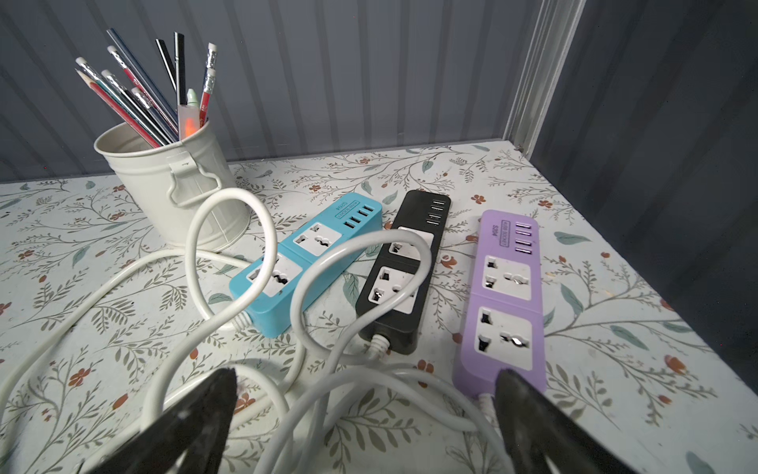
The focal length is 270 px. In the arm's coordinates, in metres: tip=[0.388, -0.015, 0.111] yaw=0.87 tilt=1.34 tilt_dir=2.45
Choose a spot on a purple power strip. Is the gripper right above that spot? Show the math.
Purple power strip: pixel (502, 295)
Spot straight below the gripper: (375, 459)
Offset right in the image ≈ 0.096 m
Offset up in the image ≈ 0.082 m
Image right, in the arm's axes = (cos(yaw), sin(yaw)) = (cos(0.87), sin(0.87)) = (0.645, 0.764)
Image up, in the arm's axes = (-sin(yaw), cos(yaw)) = (-0.764, 0.645)
Move = offset right × image right + offset up × image up = 0.096 × (0.645, 0.764) + 0.082 × (-0.764, 0.645) = (-0.001, 0.126) m
New position = tip + move = (0.388, -0.015) + (-0.001, 0.126) = (0.387, 0.111) m
Distance to move = √((-0.001)² + 0.126²) = 0.126 m
Lined up (within 0.02 m)? 0.126 ≥ 0.02, so no
